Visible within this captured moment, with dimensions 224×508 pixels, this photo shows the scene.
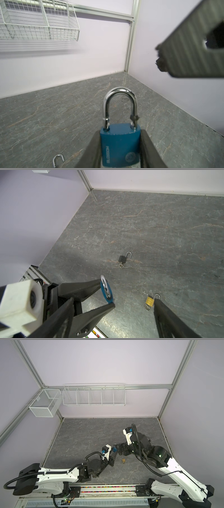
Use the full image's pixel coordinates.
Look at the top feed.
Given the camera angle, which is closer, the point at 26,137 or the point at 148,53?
the point at 26,137

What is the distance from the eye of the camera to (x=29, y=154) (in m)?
0.301

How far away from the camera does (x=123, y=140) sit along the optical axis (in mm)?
81

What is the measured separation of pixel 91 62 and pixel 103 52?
11.6 cm

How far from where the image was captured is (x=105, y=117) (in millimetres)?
86

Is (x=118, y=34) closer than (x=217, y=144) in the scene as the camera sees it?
No

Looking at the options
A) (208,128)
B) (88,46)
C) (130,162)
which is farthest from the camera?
(88,46)

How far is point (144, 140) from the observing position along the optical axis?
0.076 m

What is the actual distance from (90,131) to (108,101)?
32.7 centimetres

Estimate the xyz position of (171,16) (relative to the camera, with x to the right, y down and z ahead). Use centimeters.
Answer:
(33.0, -35.1, 49.6)

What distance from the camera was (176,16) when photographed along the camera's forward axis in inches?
18.67

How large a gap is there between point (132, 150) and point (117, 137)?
18mm

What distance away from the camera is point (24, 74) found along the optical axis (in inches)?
20.38

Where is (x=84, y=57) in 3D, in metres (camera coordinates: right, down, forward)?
(-0.179, -0.165, 0.648)

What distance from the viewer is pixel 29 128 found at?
366 millimetres

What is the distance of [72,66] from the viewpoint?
0.627m

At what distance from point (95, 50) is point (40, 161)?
573 mm
